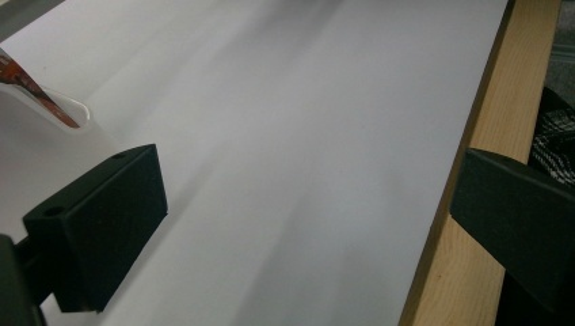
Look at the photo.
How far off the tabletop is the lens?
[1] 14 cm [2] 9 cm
[1]
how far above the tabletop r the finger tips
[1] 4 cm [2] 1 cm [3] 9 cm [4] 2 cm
[1]
